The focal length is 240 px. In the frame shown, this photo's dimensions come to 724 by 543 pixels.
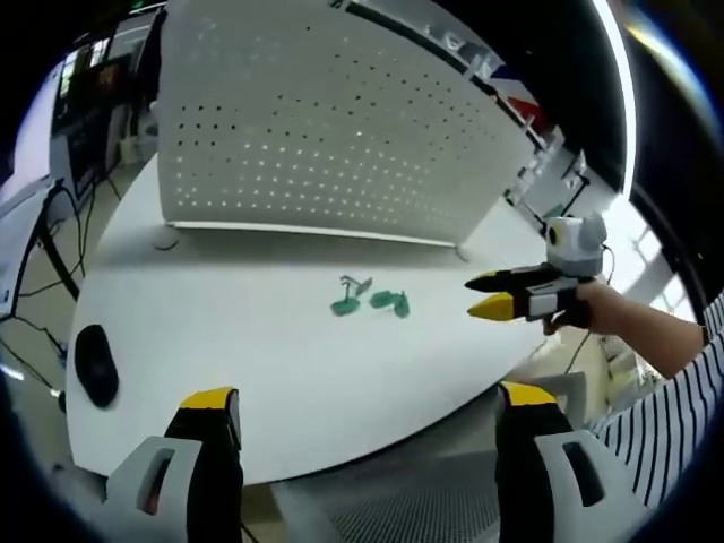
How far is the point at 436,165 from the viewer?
0.404 meters

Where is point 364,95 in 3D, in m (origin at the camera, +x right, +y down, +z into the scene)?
(-0.001, -0.251, 0.264)

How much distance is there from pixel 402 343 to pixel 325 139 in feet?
1.073

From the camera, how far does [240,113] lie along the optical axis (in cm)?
22.6

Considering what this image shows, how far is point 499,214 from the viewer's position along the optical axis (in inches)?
48.77

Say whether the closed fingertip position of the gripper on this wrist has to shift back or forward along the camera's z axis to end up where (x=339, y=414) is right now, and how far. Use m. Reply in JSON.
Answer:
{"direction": "forward", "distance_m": 0.129}

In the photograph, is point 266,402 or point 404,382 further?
point 404,382

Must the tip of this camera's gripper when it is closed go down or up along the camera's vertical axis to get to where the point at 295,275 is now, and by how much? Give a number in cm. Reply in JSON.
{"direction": "up", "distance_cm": 5.3}

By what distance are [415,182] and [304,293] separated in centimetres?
28.6

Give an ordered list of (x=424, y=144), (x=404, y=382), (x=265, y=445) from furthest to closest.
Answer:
(x=424, y=144)
(x=404, y=382)
(x=265, y=445)

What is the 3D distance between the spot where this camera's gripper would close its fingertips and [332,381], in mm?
177

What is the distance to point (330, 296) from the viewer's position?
0.365 m

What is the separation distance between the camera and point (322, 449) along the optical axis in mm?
216

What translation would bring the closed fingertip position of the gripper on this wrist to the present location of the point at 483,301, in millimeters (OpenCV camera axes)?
(127, -25, 107)

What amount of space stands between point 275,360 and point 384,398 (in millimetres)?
148

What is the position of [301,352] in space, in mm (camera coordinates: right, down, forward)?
(-81, 96, 287)

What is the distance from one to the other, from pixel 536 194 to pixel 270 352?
5.349 meters

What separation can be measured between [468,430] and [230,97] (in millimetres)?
578

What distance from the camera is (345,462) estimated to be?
0.704 ft

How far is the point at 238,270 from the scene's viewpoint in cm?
32.2

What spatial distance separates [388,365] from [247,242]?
29.5cm

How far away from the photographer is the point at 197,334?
23.8 cm

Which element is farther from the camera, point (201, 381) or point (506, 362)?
point (506, 362)

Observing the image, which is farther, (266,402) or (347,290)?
(347,290)

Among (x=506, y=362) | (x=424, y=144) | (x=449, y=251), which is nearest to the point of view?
(x=424, y=144)

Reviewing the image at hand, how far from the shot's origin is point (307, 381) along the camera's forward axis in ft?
0.869

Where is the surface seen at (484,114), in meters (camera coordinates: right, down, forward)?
(0.220, -0.299, 0.328)
